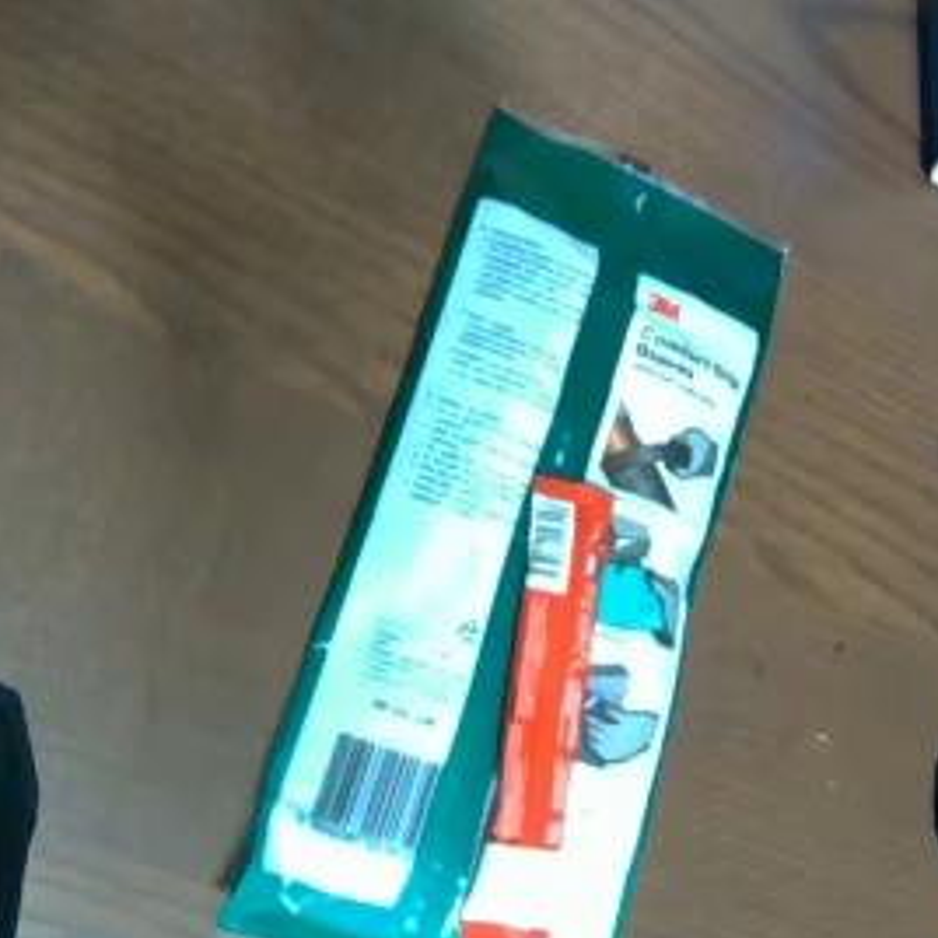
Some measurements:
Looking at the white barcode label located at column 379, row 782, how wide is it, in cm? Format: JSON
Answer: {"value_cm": 3.6}
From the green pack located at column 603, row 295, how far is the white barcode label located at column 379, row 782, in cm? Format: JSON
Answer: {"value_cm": 19.1}
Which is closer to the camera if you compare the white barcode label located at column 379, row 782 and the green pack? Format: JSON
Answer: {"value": "white barcode label"}
